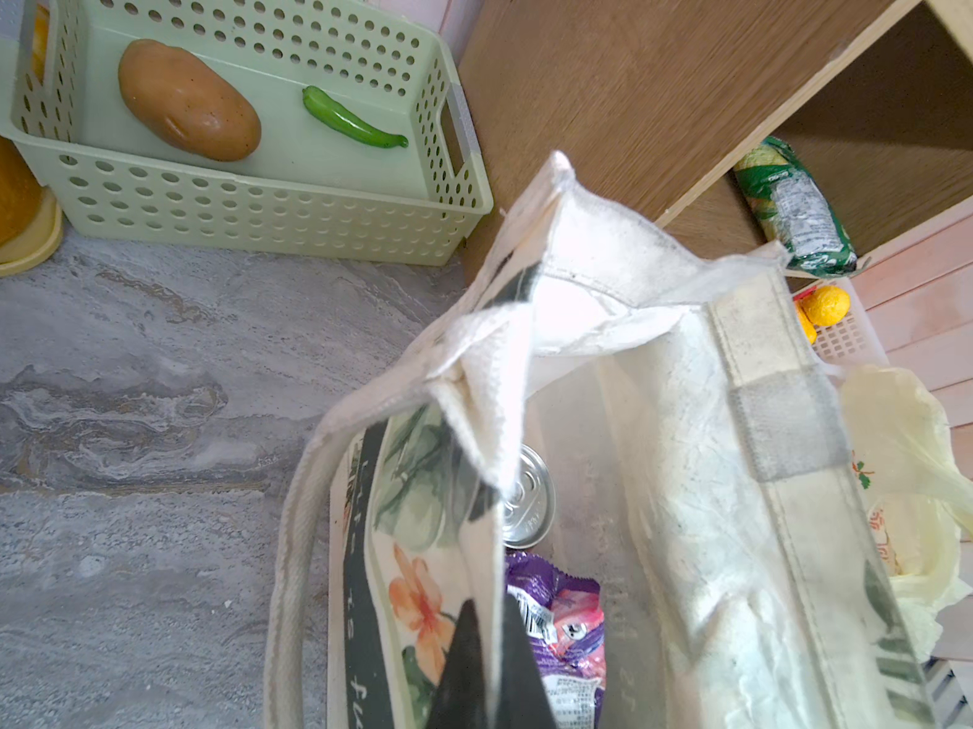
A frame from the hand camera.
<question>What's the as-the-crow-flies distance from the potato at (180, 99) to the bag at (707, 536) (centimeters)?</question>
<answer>about 41.7 centimeters</answer>
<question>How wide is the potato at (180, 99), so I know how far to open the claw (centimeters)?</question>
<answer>about 6.0 centimeters</answer>
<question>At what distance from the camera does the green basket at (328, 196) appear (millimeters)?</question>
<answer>about 287 millimeters</answer>
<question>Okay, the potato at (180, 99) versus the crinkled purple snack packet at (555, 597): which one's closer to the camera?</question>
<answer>the crinkled purple snack packet</answer>
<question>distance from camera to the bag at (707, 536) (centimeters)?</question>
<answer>about 18.4 centimeters</answer>
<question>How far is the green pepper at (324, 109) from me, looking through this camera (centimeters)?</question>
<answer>about 38.3 centimeters</answer>
